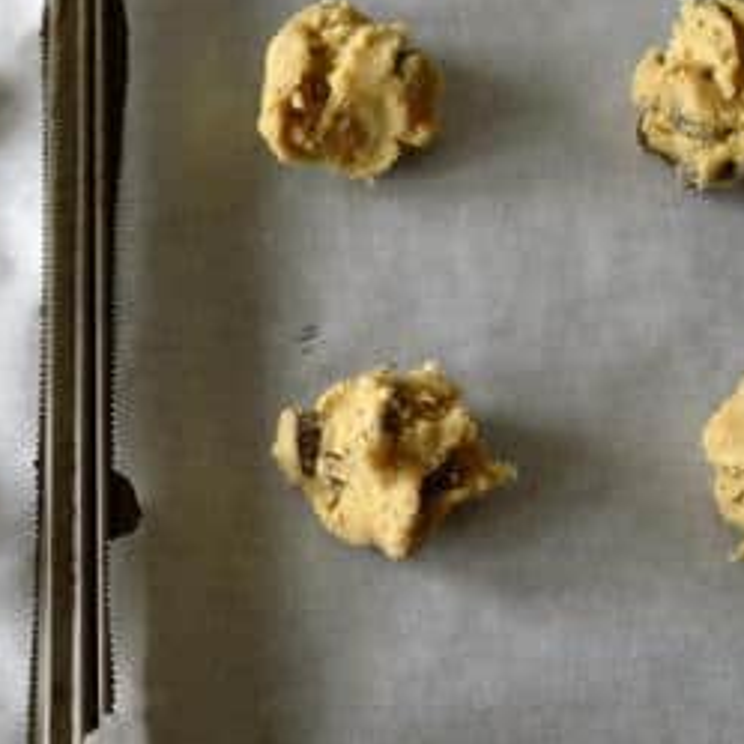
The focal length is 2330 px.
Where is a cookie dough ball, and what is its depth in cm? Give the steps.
Position in the image: (386, 458)
Edges: (276, 455), (512, 467)
Apparent span = sqrt((512 - 276)^2 + (467 - 455)^2) = 236 px
Actual span ≈ 4.2 cm
Distance = focal length * actual span / apparent span = 2330 * 4.2 / 236 = 41.5 cm
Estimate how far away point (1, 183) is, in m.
0.435
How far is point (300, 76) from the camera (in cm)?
43.1
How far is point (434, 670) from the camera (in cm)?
40.8
